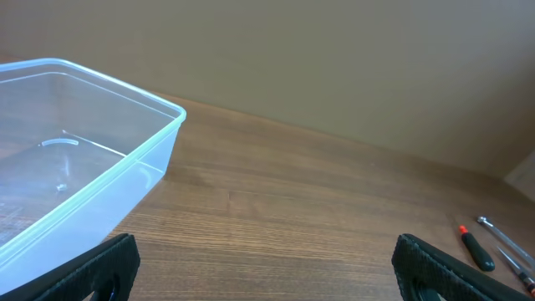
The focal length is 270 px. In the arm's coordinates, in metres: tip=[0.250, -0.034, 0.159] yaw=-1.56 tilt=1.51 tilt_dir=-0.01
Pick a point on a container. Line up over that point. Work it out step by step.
Container: at (89, 129)
Going straight down, the gripper lands: below the image
Error right in the image ≈ -0.199 m
Error up in the image ≈ 0.264 m
Image right, in the arm's axes = (cos(yaw), sin(yaw)) = (cos(-1.56), sin(-1.56)) = (0.011, -1.000)
Image up, in the arm's axes = (-sin(yaw), cos(yaw)) = (1.000, 0.011)
Move = error right * image right + error up * image up = -0.199 * (0.011, -1.000) + 0.264 * (1.000, 0.011) = (0.262, 0.202) m
Goal = tip + move = (0.250, -0.034) + (0.262, 0.202) = (0.512, 0.168) m
Length of the move = sqrt(0.262^2 + 0.202^2) = 0.331 m
Lined up before the move (within 0.02 m)? 0.331 >= 0.02, so no
